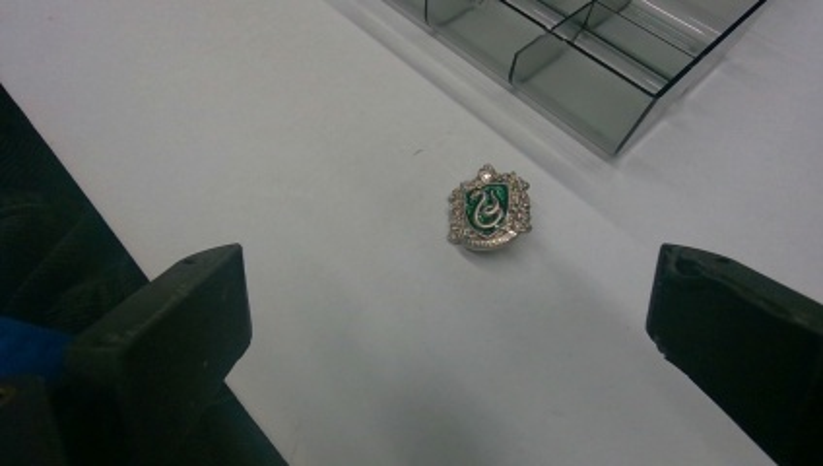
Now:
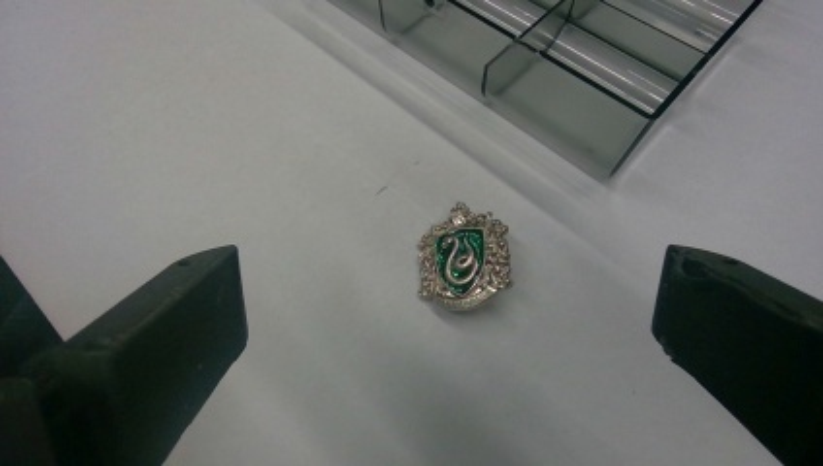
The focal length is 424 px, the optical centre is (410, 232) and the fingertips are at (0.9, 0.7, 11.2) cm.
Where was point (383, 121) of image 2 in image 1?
[420, 97]
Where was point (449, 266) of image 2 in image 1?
[477, 213]
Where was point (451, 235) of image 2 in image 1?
[479, 189]
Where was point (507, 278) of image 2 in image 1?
[527, 224]
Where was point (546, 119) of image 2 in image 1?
[563, 103]
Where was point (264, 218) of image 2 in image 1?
[313, 167]
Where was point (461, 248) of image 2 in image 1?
[487, 199]
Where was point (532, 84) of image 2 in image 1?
[553, 74]
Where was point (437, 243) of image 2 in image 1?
[467, 195]
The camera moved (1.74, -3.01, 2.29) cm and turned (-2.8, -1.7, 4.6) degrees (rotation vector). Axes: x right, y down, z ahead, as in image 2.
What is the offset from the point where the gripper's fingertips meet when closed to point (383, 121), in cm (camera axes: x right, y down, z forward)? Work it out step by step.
In image 1: (420, 97)
Lens distortion: small
With the camera's turn undone = (420, 97) rotated by (2.8, 1.7, -4.6) degrees = (421, 73)
Parallax in y = 73 - 121 = -48 px
Pixels from centre = 73 - 232 = -159 px
Depth = (focal length * move down - pixels from centre * move ahead) / parallax = (424 * (-3.01) - (-159) * 2.29) / (-48) = (-1276.24 - (-364.11)) / (-48) = -912.13 / (-48) = 19.0 cm
Right of the camera = (x - centre x) * depth / focal length = (383 - 410) * 19.0 / 424 = -1.2 cm
Down from the camera = (y - centre y) * depth / focal length = (121 - 232) * 19.0 / 424 = -5.0 cm
Offset = (right, down, depth) - fingertips = (-1.2, -5.0, 19.0) - (0.9, 0.7, 11.2) = (-2.1, -5.7, 7.8) cm
Would closing now pinch that exact spot? no
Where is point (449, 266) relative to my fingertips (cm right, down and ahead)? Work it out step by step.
In image 1: (477, 213)
Lens distortion: small
With the camera's turn undone = (477, 213) rotated by (2.8, 1.7, -4.6) degrees = (488, 186)
Parallax in y = 186 - 266 = -80 px
Pixels from centre = 186 - 232 = -46 px
Depth = (focal length * move down - pixels from centre * move ahead) / parallax = (424 * (-3.01) - (-46) * 2.29) / (-80) = (-1276.24 - (-105.34)) / (-80) = -1170.9 / (-80) = 14.6 cm
Right of the camera = (x - centre x) * depth / focal length = (449 - 410) * 14.6 / 424 = 1.3 cm
Down from the camera = (y - centre y) * depth / focal length = (266 - 232) * 14.6 / 424 = 1.2 cm
Offset = (right, down, depth) - fingertips = (1.3, 1.2, 14.6) - (0.9, 0.7, 11.2) = (0.4, 0.5, 3.4) cm
Would closing now pinch that exact spot? no
